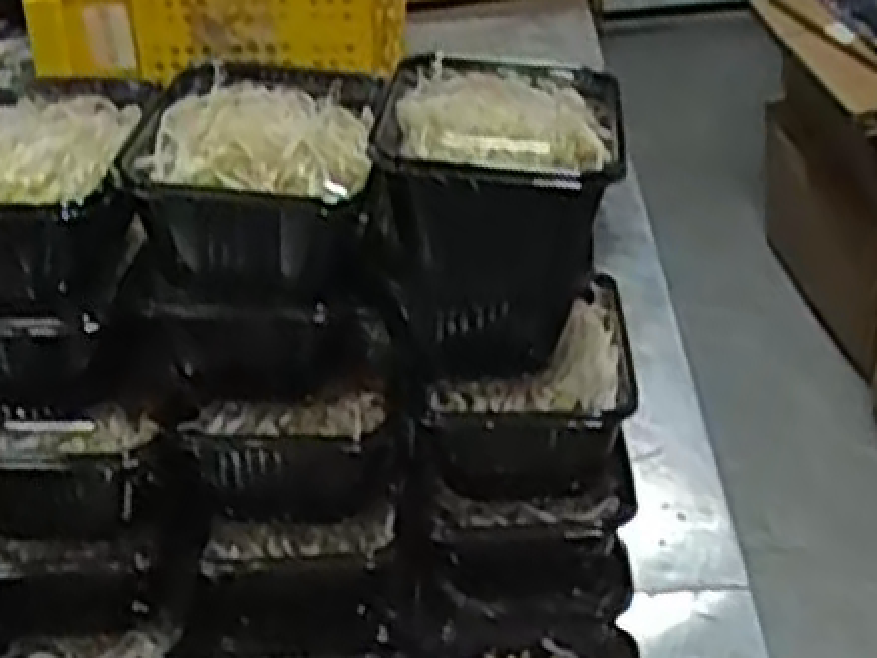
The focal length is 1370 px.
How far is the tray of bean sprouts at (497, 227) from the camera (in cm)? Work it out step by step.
Edge pixels: (497, 61), (497, 374)
True size ≈ 16.4 cm
Apparent size = 374 − 61 = 313 px
Depth = focal length × true size ÷ apparent size = 1370 × 16.4 ÷ 313 = 71.8 cm
